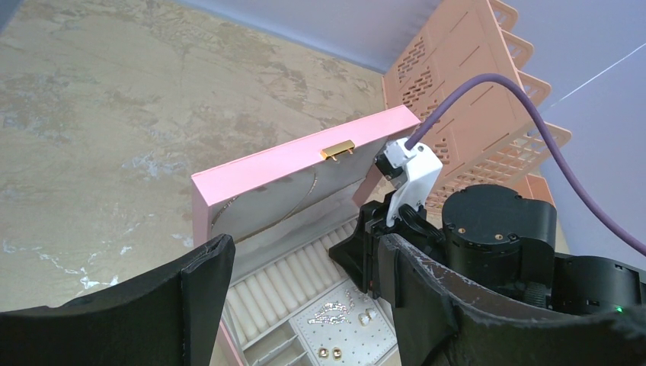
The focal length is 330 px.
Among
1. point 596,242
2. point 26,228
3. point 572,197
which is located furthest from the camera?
point 572,197

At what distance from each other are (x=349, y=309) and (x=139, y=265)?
0.26 m

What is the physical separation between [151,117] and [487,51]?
1.629ft

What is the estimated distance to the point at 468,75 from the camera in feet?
1.60

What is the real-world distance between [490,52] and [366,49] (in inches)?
13.22

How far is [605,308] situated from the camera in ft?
0.69

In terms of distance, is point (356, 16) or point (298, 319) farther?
point (356, 16)

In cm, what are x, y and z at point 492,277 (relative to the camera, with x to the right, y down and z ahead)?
(11.2, 6.2, 22.1)

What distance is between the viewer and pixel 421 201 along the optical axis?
31.7 centimetres

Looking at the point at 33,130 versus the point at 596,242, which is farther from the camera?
the point at 596,242

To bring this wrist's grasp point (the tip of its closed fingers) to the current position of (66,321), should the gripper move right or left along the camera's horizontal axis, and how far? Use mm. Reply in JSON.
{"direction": "left", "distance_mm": 34}

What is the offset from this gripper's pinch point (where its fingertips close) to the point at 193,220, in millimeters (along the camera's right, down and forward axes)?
(-97, 2, 107)

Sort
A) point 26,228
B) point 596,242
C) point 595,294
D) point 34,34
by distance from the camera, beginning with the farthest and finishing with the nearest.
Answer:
point 596,242 → point 34,34 → point 26,228 → point 595,294

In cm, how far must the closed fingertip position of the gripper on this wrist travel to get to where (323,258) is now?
28.1

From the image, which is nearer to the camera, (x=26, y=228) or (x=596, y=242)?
(x=26, y=228)

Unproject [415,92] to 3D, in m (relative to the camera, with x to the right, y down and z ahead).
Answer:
(0.166, -0.176, 0.617)

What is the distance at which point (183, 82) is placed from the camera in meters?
0.53

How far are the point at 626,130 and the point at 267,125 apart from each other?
0.80 meters

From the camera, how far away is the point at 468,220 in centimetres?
21.8

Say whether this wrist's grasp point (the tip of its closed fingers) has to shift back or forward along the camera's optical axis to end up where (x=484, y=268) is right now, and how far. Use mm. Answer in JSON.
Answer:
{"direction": "forward", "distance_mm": 68}

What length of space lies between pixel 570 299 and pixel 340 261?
0.23 metres

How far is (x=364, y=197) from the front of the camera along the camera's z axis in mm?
443

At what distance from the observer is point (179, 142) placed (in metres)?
0.48

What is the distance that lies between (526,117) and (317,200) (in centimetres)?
26.8

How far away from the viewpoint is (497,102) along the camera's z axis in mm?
430

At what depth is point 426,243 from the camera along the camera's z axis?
0.29 meters

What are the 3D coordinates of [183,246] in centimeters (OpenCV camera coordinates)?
(-18.7, 7.8, 42.2)
